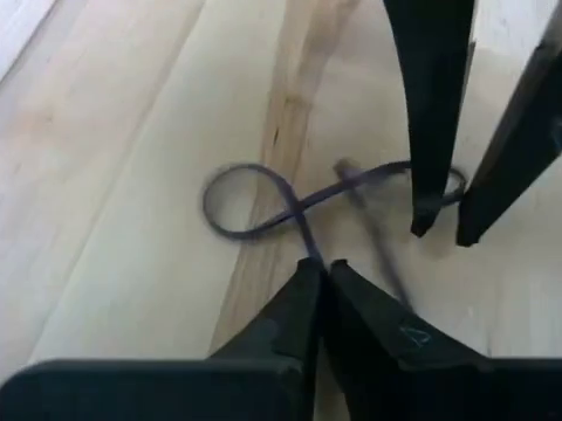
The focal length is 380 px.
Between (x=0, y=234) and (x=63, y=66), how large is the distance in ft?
0.186

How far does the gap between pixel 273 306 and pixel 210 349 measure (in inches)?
1.14

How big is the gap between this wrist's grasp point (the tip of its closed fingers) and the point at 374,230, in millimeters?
21

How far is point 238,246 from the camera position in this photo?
107 mm

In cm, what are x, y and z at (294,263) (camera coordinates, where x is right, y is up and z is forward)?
(0.4, -1.5, 10.6)

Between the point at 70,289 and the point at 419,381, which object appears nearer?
the point at 419,381

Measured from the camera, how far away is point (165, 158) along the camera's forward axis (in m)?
0.114

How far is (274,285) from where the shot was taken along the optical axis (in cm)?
10.3

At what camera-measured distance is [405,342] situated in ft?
0.204

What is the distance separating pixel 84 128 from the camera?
116mm

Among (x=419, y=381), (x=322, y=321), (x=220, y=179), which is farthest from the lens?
(x=220, y=179)

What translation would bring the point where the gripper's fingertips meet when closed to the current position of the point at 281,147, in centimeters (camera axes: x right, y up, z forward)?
(-1.2, 4.0, 0.9)

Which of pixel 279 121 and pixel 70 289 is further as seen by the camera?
pixel 279 121

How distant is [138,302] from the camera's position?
99 mm

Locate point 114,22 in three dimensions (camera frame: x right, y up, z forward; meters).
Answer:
(-0.057, 0.064, 0.130)

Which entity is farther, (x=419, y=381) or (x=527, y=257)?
(x=527, y=257)

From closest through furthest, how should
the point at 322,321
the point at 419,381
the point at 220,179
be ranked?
the point at 419,381, the point at 322,321, the point at 220,179

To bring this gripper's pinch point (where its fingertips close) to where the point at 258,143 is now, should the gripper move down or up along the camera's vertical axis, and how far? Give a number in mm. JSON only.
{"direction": "up", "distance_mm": 41}

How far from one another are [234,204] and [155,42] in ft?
0.212

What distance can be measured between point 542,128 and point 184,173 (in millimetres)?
91

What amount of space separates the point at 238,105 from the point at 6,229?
75mm

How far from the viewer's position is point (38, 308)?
0.097 meters

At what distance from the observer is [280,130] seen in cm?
12.0

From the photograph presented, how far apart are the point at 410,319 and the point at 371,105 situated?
78 millimetres

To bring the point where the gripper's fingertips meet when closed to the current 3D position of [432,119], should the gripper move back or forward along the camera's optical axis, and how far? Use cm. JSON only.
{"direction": "back", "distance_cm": 2.5}

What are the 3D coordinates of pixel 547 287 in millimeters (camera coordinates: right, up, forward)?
(76, -22, 105)

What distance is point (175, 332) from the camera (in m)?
0.097
